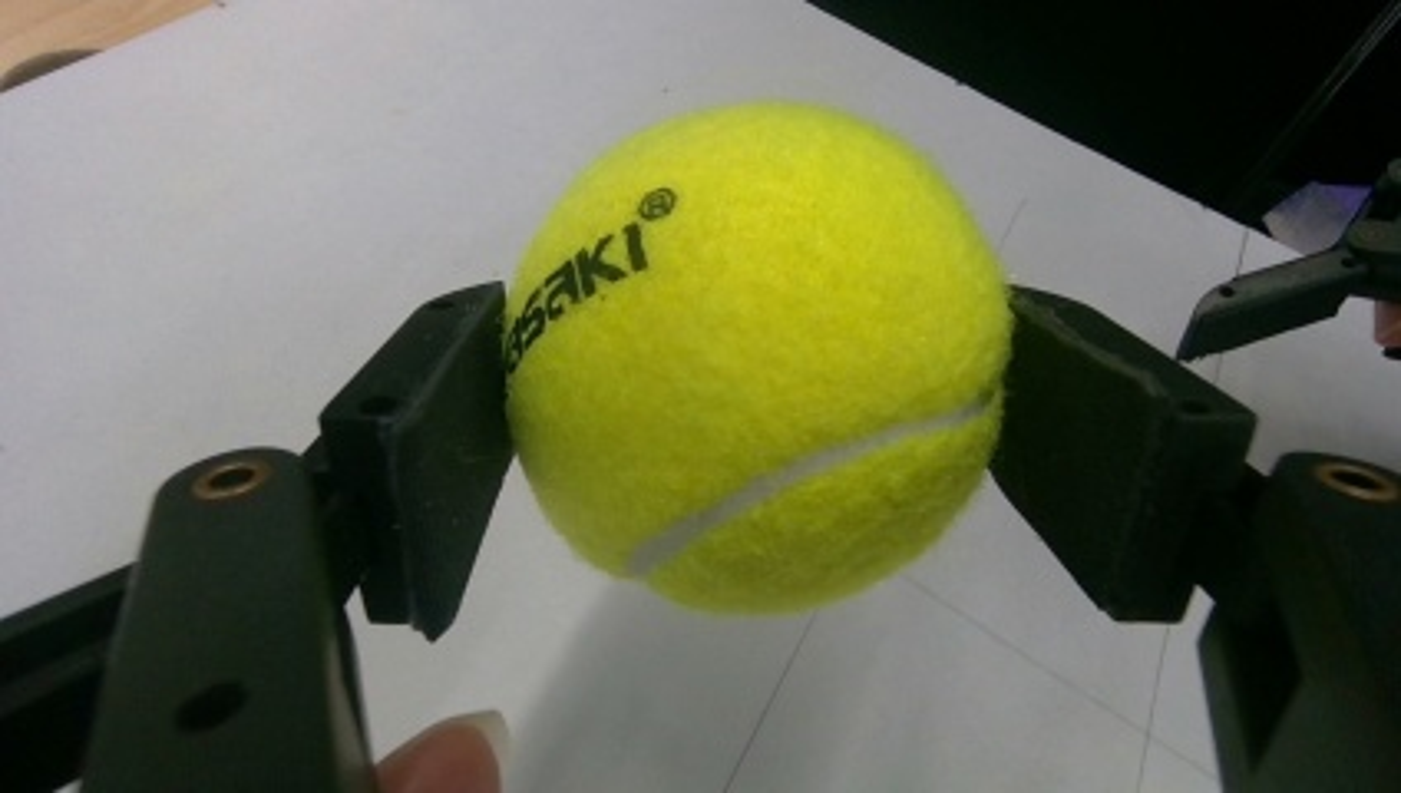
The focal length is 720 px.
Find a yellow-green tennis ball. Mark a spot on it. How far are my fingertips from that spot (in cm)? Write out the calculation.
Where the fingertips would meet: at (732, 365), depth ≈ 10.8 cm
Yellow-green tennis ball: at (761, 318), depth ≈ 6.2 cm
Ahead = object depth - fingertip depth = 6.2 - 10.8 = -4.6 cm
Right of the fingertips ≈ 0.1 cm
Down from the fingertips ≈ -0.2 cm
Straight-line distance = √(ahead² + right² + down²) = √((-4.6)² + 0.1² + (-0.2)²) = 4.6 cm
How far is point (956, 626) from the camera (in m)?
0.198
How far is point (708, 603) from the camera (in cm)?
7.8
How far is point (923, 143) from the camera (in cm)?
31.7
